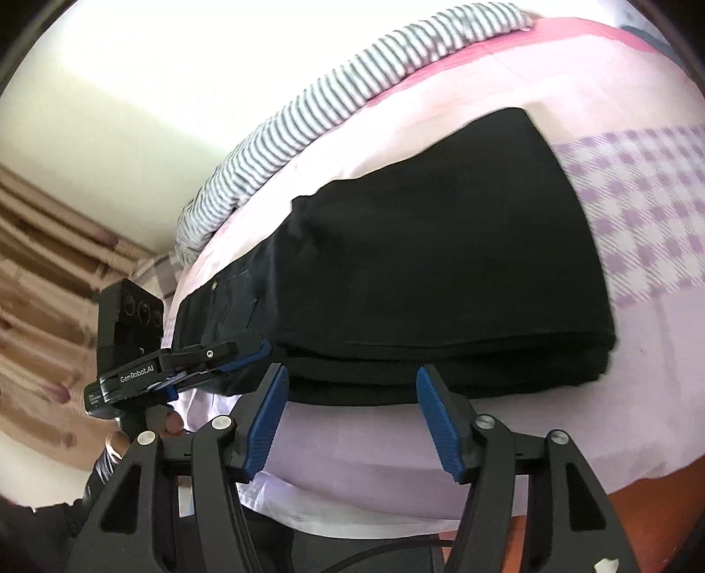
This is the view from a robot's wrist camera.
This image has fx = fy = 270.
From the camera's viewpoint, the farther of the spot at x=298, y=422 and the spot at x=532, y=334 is the spot at x=298, y=422.
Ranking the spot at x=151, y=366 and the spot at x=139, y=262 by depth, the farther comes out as the spot at x=139, y=262.
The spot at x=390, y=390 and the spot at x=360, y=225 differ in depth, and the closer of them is the spot at x=390, y=390.
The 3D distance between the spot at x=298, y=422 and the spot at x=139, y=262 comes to 44 inches.
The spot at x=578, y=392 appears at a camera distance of 4 inches.
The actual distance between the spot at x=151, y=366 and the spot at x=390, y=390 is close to 6 inches.
